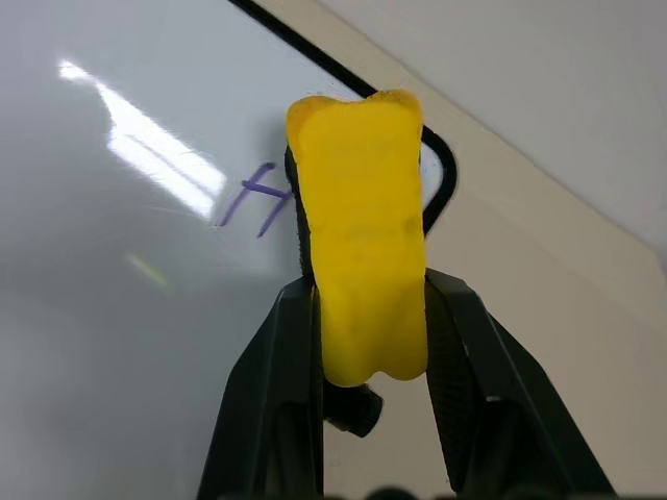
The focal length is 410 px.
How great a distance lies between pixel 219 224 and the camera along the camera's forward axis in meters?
0.12

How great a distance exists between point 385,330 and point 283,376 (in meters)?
0.03

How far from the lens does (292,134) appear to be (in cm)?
10.1

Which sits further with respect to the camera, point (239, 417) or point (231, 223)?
point (231, 223)

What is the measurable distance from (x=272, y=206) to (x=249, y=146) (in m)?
0.02

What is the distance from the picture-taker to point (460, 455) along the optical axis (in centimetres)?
7.2

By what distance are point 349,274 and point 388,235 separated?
0.01 m

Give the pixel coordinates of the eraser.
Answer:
(363, 275)

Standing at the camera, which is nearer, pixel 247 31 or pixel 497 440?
pixel 497 440

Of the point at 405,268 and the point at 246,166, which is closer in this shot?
the point at 405,268

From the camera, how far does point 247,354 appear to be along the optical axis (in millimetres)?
73

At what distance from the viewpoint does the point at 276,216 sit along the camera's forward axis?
13.0 cm

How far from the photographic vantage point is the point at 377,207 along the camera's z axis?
0.09 m

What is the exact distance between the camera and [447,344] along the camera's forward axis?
0.08 metres

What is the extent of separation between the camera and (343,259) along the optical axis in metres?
0.09

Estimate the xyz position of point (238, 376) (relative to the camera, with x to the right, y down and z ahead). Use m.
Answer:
(-0.015, 0.021, 0.068)

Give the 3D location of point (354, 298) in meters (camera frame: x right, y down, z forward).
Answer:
(0.006, 0.011, 0.090)
